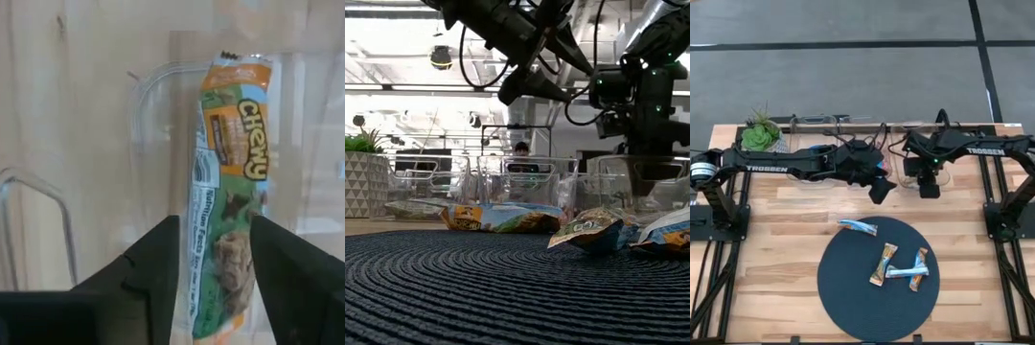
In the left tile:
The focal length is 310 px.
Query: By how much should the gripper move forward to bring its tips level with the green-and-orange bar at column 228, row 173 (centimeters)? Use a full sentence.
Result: For the fingertips to be even with the green-and-orange bar at column 228, row 173, the arm must advance 4.2 centimeters.
